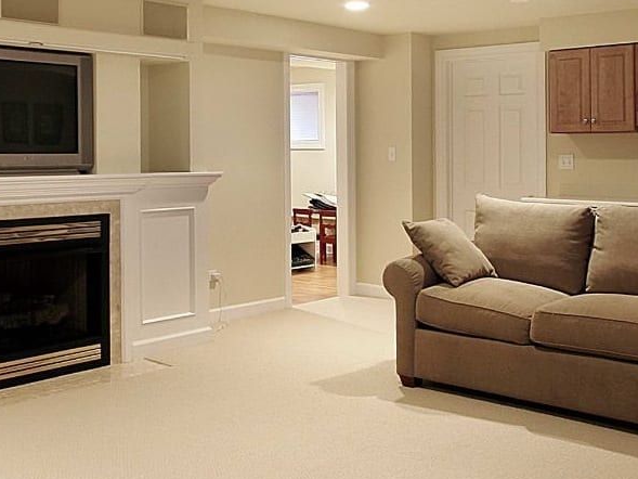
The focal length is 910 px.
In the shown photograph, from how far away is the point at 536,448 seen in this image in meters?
3.97

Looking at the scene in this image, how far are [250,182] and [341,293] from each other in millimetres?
1577

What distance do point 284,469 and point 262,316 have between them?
3383 millimetres

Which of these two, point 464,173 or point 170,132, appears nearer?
point 170,132

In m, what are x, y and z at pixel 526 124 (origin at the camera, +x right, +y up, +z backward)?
(1.62, 0.91, -7.42)

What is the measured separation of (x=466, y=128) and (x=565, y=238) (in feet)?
9.35

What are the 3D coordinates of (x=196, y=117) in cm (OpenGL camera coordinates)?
(-81, 80, -593)

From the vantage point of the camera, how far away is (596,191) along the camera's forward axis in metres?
7.14

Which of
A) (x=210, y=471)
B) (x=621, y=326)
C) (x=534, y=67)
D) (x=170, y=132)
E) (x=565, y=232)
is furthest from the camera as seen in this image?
(x=534, y=67)

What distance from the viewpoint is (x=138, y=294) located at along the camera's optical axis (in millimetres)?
5381

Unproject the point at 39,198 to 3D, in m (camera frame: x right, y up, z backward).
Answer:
(-1.50, 0.22, -4.76)

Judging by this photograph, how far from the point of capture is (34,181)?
4.66 meters

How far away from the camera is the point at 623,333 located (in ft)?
13.7

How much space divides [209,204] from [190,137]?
30.9 inches

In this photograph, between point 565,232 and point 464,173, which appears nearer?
point 565,232

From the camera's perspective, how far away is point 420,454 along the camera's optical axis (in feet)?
12.6

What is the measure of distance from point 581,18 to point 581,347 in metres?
3.41

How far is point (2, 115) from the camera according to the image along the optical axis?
483 centimetres

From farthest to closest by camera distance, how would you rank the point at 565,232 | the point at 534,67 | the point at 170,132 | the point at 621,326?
the point at 534,67 > the point at 170,132 > the point at 565,232 > the point at 621,326

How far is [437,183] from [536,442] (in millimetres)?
4082

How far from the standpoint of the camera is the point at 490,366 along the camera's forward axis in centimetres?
458

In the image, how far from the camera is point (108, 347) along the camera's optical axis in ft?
17.1
